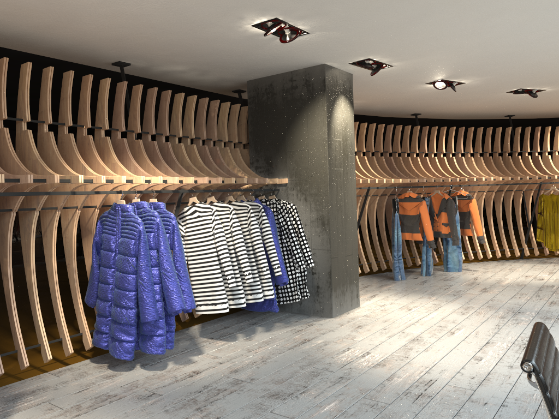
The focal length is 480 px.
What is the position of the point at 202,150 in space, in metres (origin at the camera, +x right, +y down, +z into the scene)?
(-0.89, -0.59, 5.60)

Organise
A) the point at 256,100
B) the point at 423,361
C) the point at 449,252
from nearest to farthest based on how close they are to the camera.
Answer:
the point at 423,361 → the point at 256,100 → the point at 449,252

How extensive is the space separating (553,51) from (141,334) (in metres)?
4.91

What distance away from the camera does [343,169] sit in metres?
5.53

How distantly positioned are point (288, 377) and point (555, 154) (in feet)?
26.6

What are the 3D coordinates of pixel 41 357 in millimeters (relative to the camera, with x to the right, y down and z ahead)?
(-2114, 1392, 4303)

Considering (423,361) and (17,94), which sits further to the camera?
(17,94)

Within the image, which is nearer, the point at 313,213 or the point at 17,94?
the point at 313,213

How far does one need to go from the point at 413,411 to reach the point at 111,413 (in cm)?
190

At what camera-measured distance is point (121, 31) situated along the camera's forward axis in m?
4.05

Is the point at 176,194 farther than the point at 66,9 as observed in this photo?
Yes

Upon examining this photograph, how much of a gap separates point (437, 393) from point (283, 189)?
117 inches

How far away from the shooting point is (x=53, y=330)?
5217 millimetres

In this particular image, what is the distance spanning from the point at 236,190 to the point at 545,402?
3.95 meters

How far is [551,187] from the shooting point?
864cm

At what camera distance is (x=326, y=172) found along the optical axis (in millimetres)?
5281

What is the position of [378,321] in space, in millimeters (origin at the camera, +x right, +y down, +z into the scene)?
(1036, 1267, 5087)

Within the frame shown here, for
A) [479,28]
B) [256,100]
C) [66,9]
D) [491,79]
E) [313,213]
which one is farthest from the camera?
[491,79]

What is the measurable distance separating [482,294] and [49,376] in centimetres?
505

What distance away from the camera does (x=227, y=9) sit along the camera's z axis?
3647 millimetres

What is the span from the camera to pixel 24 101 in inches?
156

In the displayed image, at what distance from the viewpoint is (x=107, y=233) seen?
13.1ft

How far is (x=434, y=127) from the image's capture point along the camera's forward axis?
8713 millimetres
